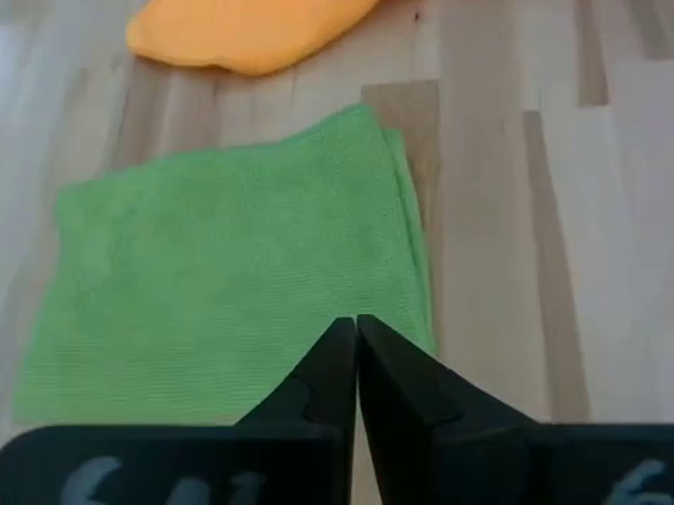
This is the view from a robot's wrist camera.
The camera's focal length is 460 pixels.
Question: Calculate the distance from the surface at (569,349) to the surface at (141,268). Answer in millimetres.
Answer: 229

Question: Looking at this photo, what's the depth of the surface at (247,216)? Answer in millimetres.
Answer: 257

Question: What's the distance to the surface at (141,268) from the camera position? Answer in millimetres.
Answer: 260

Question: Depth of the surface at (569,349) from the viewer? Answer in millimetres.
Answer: 213

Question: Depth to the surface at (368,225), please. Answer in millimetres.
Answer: 241

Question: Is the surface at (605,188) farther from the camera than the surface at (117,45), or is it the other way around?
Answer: surface at (117,45)

